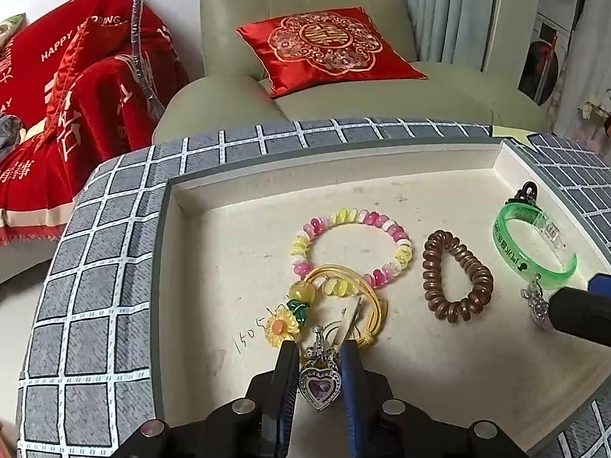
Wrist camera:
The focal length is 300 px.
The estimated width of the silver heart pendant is 2.0 cm.
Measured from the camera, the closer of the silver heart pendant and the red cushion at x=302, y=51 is the silver heart pendant.
